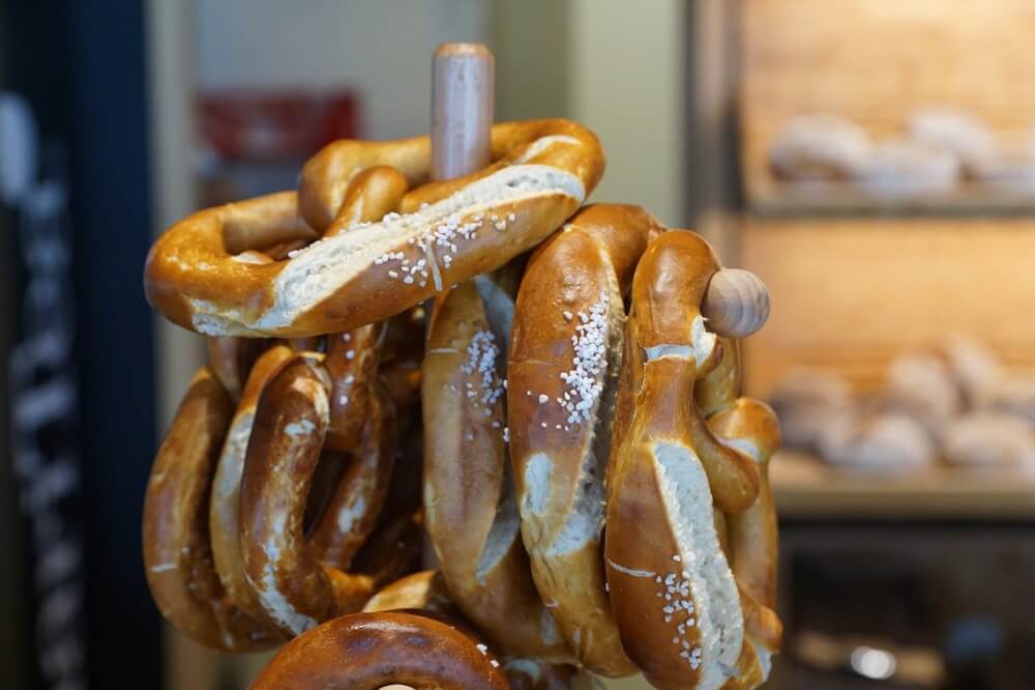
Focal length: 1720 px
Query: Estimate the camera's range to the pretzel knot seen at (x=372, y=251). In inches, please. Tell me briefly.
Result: 22.0 in from the camera.
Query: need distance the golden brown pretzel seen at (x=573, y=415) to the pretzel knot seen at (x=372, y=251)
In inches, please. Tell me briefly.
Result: Roughly 3.3 in.
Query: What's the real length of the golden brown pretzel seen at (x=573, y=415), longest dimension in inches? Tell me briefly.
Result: About 5.7 in.
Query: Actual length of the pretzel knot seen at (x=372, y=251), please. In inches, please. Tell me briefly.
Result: Somewhere around 6.1 in.
